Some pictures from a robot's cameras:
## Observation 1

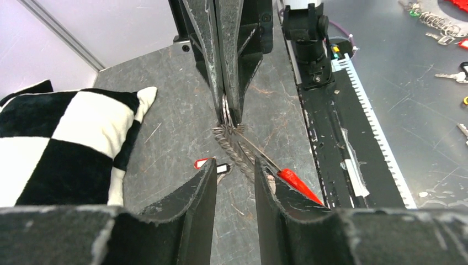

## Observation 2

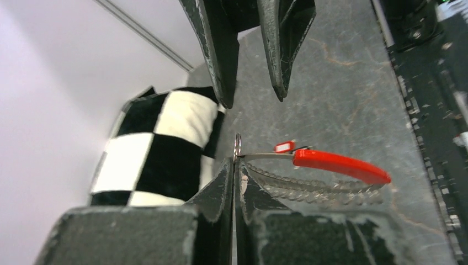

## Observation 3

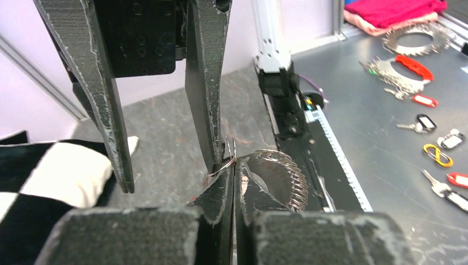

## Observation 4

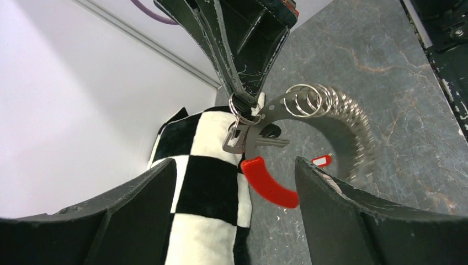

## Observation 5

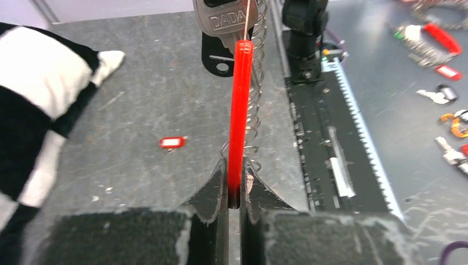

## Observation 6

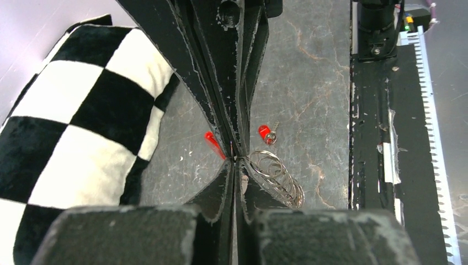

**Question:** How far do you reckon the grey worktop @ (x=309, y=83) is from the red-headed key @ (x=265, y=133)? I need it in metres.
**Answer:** 0.148 metres

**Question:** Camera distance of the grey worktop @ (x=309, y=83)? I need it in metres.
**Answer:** 0.518 metres

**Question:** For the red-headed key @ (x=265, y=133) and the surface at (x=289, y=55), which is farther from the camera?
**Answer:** the surface at (x=289, y=55)

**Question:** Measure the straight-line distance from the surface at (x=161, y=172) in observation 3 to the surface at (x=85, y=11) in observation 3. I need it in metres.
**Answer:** 0.570 metres

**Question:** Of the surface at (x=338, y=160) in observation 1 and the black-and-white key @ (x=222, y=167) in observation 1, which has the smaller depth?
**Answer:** the surface at (x=338, y=160) in observation 1

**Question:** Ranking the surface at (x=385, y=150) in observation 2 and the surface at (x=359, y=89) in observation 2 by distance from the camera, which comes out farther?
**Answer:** the surface at (x=359, y=89) in observation 2

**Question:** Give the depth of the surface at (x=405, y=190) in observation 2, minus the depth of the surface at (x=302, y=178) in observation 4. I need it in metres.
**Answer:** 0.213 metres

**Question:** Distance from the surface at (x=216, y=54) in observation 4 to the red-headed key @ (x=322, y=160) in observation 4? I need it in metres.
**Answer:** 0.413 metres

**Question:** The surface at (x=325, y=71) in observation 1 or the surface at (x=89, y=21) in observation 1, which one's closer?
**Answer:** the surface at (x=325, y=71) in observation 1

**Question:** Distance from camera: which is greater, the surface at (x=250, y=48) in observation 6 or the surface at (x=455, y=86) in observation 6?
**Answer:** the surface at (x=455, y=86) in observation 6

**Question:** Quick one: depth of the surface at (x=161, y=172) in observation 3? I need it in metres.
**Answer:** 0.621 metres

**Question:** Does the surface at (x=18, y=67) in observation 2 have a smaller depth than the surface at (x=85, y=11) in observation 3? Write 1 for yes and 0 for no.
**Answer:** 0

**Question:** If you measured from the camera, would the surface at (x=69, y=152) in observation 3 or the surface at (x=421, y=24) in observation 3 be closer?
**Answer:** the surface at (x=69, y=152) in observation 3

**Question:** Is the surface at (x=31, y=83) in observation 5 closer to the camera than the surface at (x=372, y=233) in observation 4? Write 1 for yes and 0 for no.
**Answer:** 0

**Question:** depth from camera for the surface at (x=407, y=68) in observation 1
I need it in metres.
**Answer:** 0.489 metres

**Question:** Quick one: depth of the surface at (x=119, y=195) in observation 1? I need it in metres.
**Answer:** 0.548 metres

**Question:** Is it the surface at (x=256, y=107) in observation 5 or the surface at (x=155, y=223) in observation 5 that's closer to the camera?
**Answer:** the surface at (x=155, y=223) in observation 5

